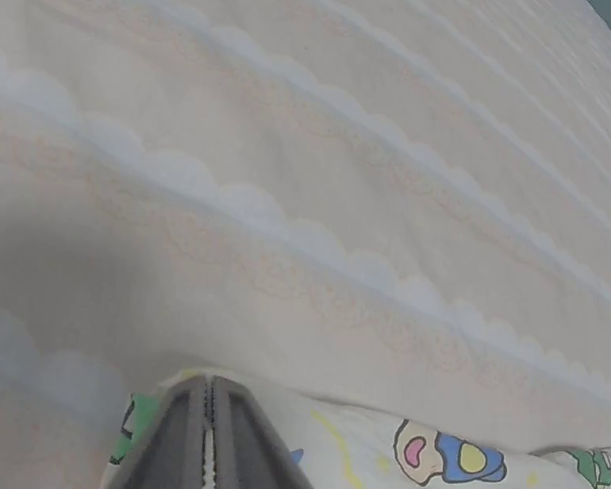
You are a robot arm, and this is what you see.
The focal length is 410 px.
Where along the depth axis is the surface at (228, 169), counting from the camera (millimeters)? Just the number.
147

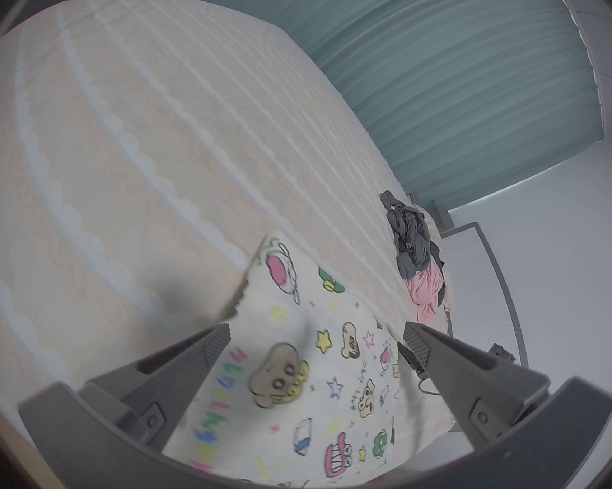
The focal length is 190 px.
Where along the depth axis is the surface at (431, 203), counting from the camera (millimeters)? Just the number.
1590

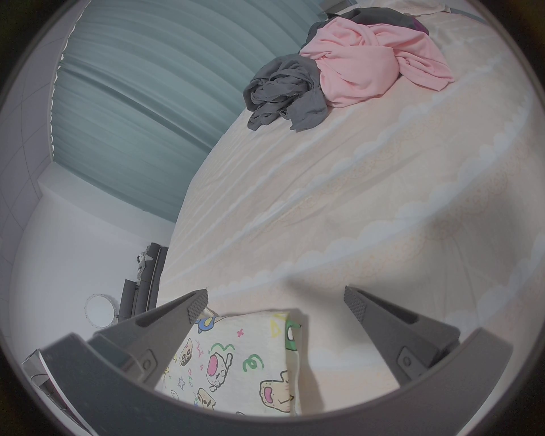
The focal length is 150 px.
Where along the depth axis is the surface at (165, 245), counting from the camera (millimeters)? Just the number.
1979

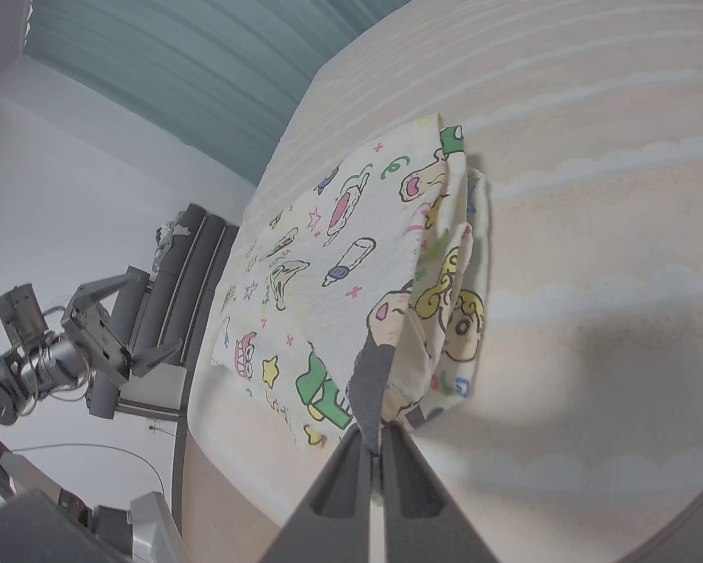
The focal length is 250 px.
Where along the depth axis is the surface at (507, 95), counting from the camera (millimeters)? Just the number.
155

